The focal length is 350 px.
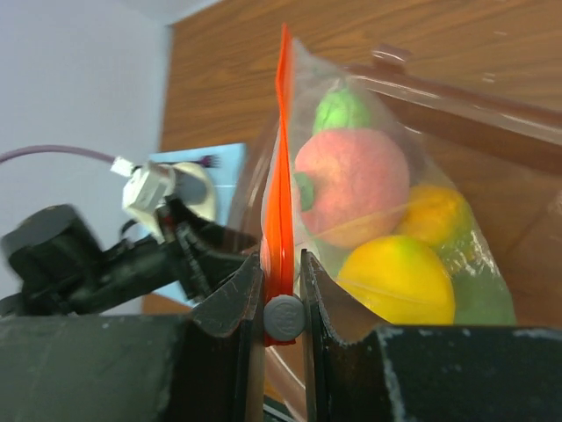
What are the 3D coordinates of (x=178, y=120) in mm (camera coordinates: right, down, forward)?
(-234, -206, 737)

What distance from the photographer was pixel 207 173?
656 mm

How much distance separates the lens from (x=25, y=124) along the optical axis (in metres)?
0.617

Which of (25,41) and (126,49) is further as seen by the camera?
(126,49)

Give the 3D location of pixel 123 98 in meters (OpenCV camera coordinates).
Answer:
(-0.364, -0.259, 0.756)

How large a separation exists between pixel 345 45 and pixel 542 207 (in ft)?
1.086

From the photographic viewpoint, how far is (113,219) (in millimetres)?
752

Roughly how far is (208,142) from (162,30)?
36.9cm

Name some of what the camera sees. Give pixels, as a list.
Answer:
- fake food (352, 184)

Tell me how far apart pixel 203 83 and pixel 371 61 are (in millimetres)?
372

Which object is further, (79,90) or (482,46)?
(79,90)

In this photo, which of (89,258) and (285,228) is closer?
(285,228)

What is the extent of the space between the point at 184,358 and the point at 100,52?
853mm

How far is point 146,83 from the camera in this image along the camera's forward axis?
796mm

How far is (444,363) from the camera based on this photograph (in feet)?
0.101

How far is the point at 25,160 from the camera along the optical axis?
0.620 metres

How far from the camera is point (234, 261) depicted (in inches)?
14.54

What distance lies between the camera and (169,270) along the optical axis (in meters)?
0.356
